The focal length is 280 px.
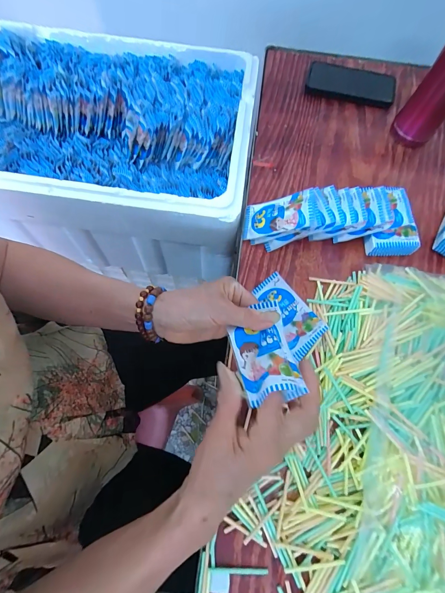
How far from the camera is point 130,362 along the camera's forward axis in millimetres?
509

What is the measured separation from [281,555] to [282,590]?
3.1cm

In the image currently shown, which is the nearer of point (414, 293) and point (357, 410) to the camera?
point (357, 410)

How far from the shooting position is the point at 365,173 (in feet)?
1.595

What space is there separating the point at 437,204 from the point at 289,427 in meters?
0.452

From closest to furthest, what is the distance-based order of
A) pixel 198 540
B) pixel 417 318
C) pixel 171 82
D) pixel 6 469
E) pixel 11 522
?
pixel 6 469 → pixel 198 540 → pixel 11 522 → pixel 417 318 → pixel 171 82

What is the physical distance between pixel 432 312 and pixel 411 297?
0.095ft

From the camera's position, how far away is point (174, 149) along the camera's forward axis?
1.938 ft

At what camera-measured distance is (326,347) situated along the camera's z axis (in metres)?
0.372

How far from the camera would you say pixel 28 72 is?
0.550 meters

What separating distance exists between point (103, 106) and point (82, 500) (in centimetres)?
68.0

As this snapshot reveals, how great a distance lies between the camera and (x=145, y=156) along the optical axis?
0.598 m

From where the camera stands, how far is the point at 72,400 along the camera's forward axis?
0.337m

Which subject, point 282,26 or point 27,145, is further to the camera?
point 282,26

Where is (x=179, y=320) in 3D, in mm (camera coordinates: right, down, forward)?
(-42, 24, 283)

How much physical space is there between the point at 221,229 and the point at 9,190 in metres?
0.324

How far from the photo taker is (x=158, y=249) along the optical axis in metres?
0.523

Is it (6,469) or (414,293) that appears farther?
(414,293)

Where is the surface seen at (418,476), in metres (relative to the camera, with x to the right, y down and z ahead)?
(0.203, 0.186, 0.295)

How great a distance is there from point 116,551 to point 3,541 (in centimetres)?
12.7

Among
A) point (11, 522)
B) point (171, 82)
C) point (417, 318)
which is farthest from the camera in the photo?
point (171, 82)

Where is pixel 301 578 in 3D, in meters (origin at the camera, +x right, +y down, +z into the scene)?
(0.080, 0.287, 0.290)

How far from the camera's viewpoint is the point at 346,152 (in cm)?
49.6
